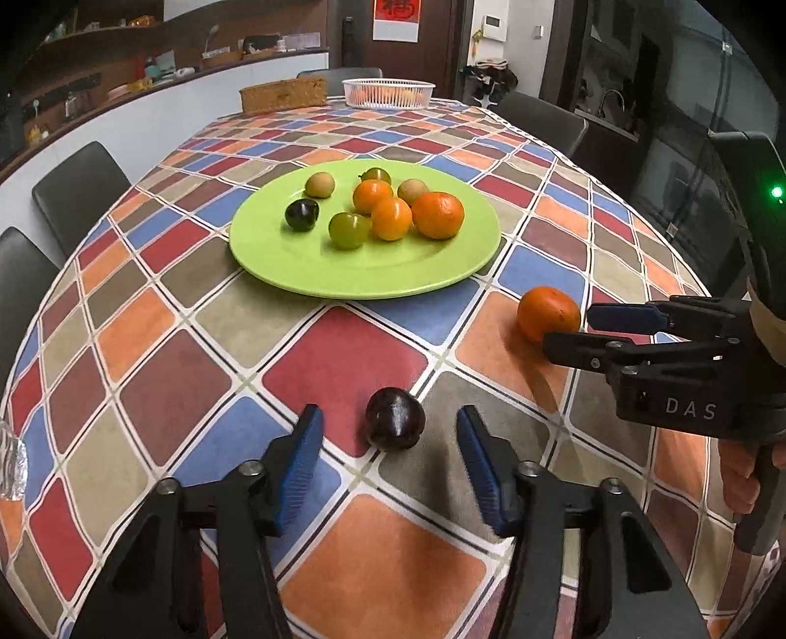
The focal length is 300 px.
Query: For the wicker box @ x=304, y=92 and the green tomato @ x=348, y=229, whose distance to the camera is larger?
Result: That's the wicker box.
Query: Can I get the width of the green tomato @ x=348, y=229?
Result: My estimate is 1.1 in.
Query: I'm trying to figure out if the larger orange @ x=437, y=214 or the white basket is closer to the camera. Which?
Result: The larger orange, I think.
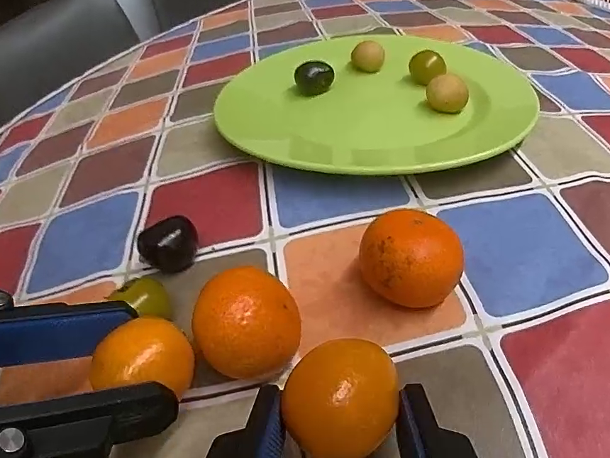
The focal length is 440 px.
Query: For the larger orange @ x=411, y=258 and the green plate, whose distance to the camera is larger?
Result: That's the green plate.
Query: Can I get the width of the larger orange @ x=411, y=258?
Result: My estimate is 1.6 in.
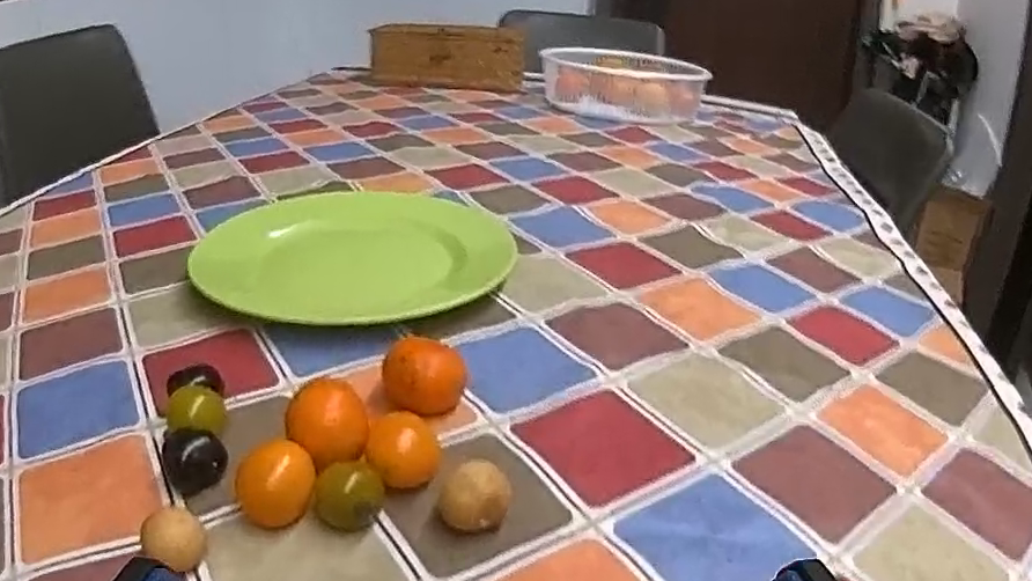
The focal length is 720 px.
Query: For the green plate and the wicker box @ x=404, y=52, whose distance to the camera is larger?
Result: That's the wicker box.
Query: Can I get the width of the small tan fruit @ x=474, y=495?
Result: My estimate is 1.1 in.
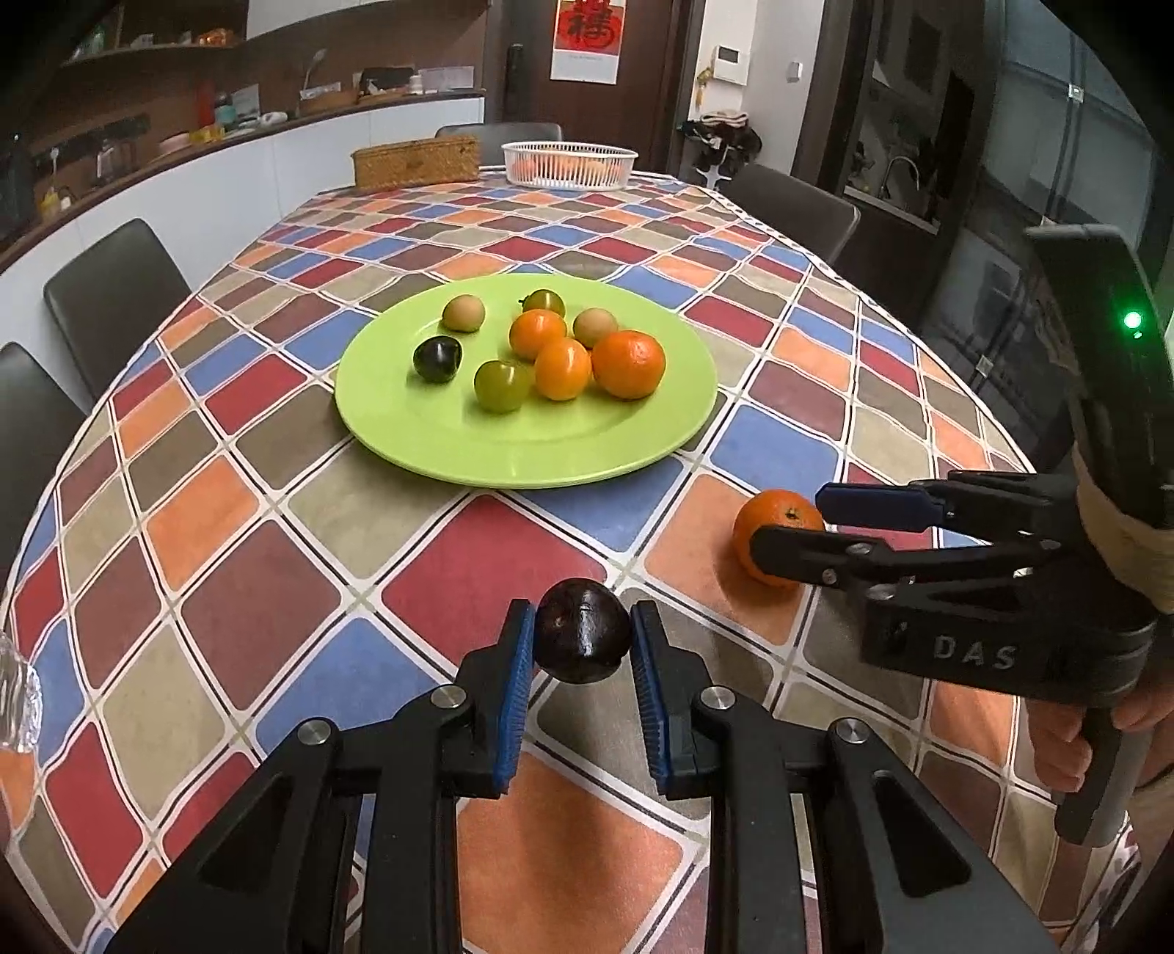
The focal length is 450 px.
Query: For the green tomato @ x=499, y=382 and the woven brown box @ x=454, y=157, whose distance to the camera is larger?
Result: That's the woven brown box.
